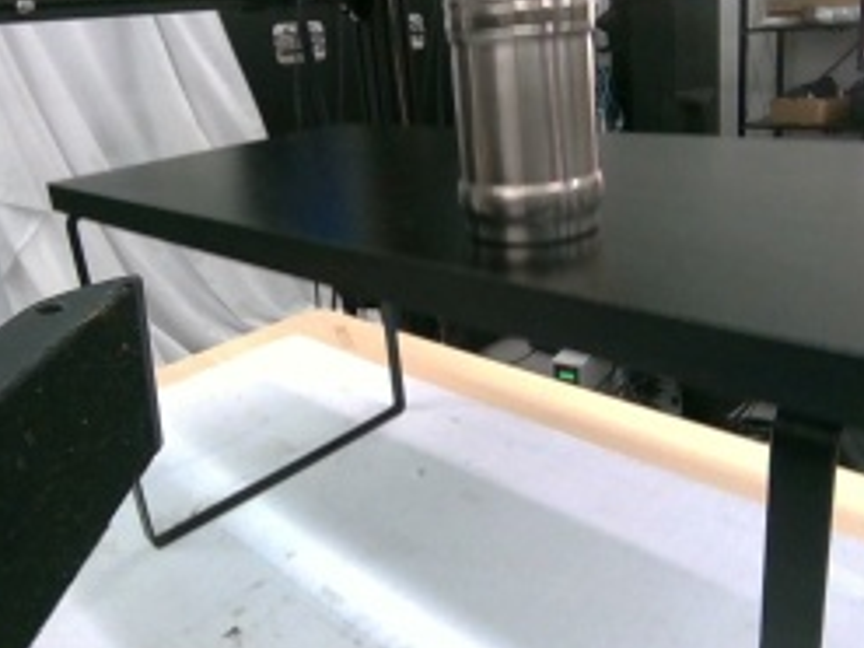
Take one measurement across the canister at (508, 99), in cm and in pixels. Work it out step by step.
Physical size ≈ 3.7 cm
Edges: (455, 103), (591, 95)
Size in pixels = √((591 − 455)² + (103 − 95)²) = 136 px
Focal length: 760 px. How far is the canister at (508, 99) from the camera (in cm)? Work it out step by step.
Distance from the camera = focal length × physical size / size in pixels = 760 × 3.7 / 136 = 20.7 cm
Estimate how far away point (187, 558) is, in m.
0.433
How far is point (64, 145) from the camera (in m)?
1.753
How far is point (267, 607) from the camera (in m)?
0.388
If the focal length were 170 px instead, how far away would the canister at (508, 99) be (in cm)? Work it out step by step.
Distance from the camera = focal length × physical size / size in pixels = 170 × 3.7 / 136 = 4.6 cm
